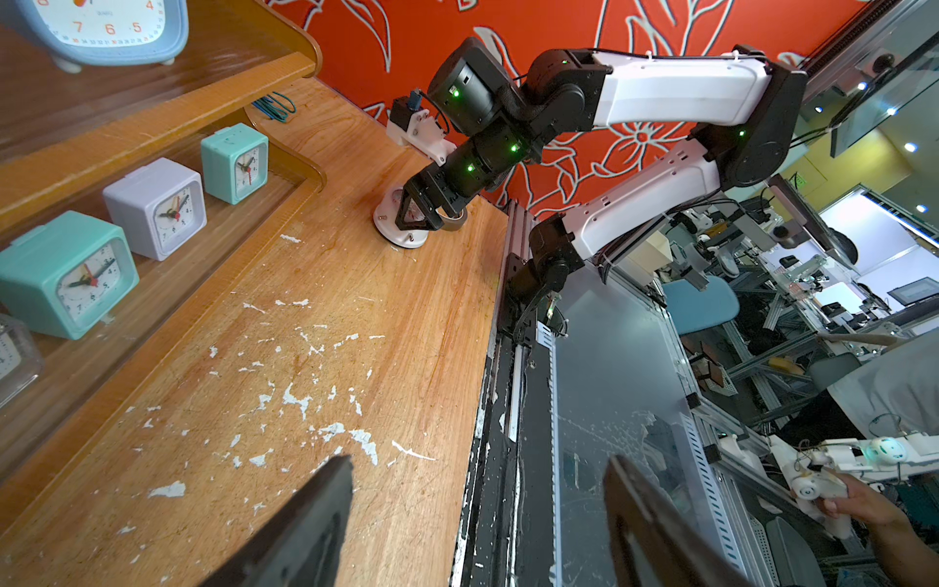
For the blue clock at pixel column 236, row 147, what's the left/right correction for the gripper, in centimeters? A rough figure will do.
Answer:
left 24
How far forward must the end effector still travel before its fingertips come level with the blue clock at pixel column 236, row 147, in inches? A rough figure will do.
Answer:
12
